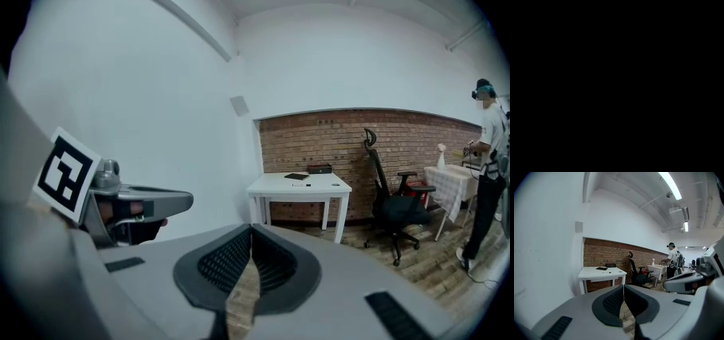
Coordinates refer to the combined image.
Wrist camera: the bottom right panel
depth of point <627, 211> (cm): 152
depth to point <618, 266> (cm): 160
measured depth of point <624, 209> (cm): 148
range to point <643, 261> (cm): 210
